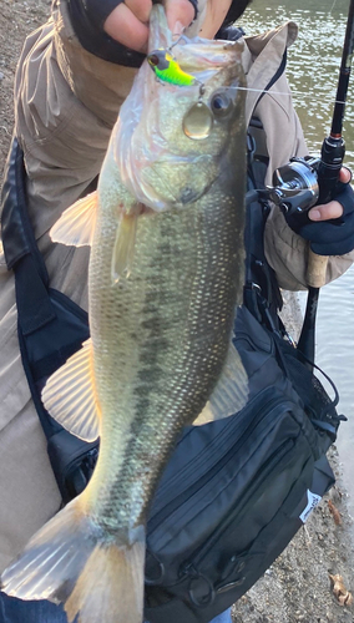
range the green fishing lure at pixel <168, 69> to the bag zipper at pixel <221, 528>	37 centimetres
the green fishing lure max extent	4 centimetres
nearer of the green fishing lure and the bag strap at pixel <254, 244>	the green fishing lure
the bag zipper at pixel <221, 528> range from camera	67 centimetres
